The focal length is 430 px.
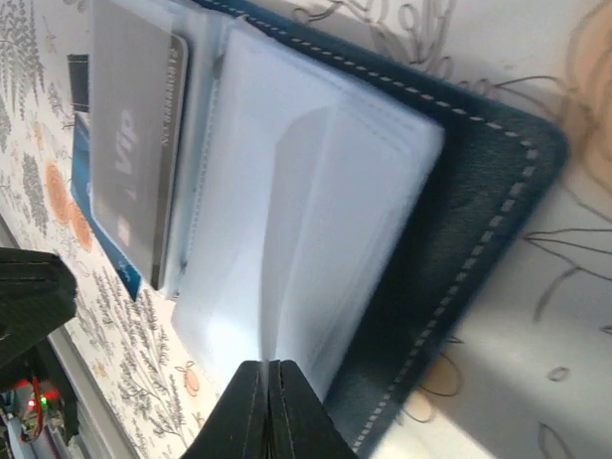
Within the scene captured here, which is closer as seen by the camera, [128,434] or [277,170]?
[277,170]

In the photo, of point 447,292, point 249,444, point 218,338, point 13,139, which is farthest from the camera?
point 13,139

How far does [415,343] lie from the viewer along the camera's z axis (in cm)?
8.8

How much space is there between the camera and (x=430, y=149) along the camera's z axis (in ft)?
0.226

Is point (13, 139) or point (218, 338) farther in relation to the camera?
point (13, 139)

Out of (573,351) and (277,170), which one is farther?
(277,170)

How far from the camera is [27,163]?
29.1 cm

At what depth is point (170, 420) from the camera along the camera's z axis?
7.95 inches

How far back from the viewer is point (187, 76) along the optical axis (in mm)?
108

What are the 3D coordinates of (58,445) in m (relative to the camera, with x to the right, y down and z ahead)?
(-0.253, 0.221, 0.409)

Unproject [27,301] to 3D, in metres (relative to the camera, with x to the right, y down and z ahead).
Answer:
(-0.067, 0.017, 0.096)

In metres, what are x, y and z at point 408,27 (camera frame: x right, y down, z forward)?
(0.018, -0.037, 0.079)

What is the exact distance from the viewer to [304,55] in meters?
0.087

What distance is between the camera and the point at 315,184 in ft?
0.284

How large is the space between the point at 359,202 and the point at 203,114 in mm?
55

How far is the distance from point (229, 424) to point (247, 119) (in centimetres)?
6.6

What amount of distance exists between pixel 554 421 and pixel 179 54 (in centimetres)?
11.1

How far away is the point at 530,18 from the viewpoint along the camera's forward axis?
66mm

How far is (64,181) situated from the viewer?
0.788 ft

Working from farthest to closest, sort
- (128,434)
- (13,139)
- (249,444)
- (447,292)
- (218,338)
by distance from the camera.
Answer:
(13,139) > (128,434) > (218,338) > (447,292) > (249,444)

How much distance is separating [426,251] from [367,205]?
0.014m

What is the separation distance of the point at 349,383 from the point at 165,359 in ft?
0.385

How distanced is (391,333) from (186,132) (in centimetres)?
7.4
